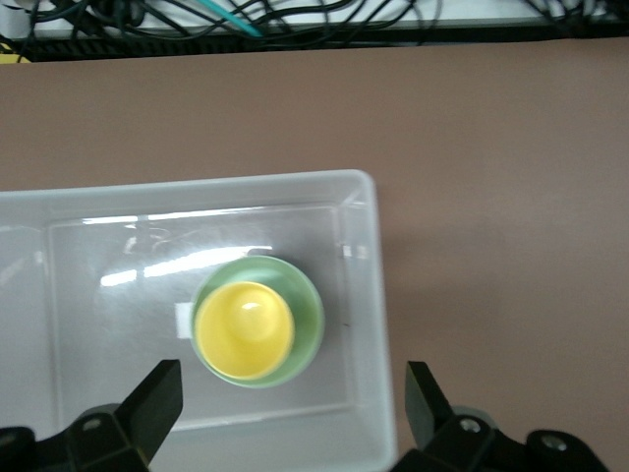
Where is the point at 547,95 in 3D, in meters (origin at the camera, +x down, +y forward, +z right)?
(-0.165, 0.431, 0.263)

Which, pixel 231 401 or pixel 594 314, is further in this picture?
pixel 594 314

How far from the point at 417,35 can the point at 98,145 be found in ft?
1.203

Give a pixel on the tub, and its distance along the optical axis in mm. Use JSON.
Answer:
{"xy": [372, 256], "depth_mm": 306}

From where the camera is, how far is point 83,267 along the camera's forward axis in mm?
379

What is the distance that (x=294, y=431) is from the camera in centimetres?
36.3

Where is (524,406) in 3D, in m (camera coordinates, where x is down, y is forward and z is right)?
(0.182, 0.412, 0.226)

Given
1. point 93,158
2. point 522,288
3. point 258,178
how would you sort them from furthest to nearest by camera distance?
point 522,288
point 93,158
point 258,178

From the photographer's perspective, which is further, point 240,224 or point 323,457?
point 240,224

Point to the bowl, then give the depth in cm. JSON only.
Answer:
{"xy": [307, 315], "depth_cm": 34.8}

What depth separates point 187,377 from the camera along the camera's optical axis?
0.384 m

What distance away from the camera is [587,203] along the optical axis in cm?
42.9

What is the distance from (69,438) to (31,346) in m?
0.345

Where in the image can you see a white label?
[183, 321]

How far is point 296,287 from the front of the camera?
0.351 meters

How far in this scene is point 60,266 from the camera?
377 mm

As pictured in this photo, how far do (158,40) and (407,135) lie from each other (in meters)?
0.282

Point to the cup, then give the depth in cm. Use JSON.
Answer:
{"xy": [245, 329], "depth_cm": 34.3}

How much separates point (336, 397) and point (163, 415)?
0.290 meters

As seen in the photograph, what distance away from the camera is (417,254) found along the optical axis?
0.409 m

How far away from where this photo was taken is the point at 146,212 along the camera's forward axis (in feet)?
1.261
